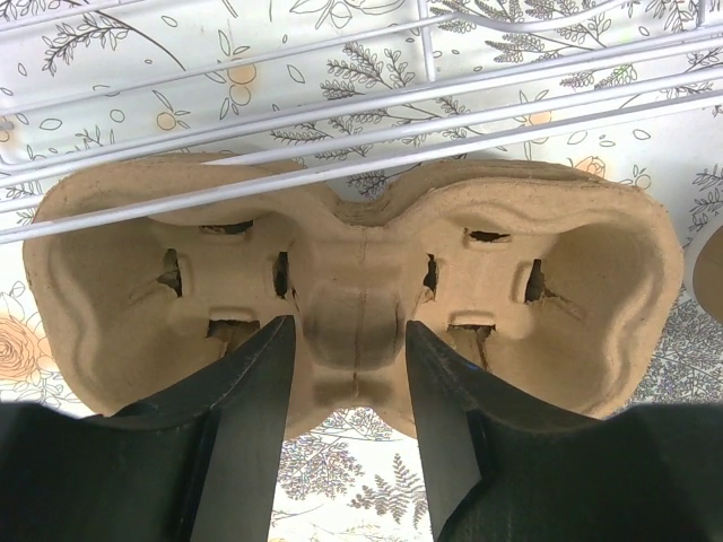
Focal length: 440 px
Q1. Estimate the real-world distance between point [146, 206] and point [444, 295]. Measure in meters.
A1. 0.121

Q2. Judging from the image, how far is point [119, 300] from point [538, 285], in meters?
A2. 0.168

Q3. Please tell me the depth of point [119, 300] as seen from the camera. Measure in meters.
A3. 0.164

Q4. Is point [444, 295] located more distant from the camera compared to point [371, 425]? Write 1 for yes and 0 for no.
A4. 0

Q5. what's the real distance point [371, 425] to point [578, 80]
Measure in meters.
A5. 0.214

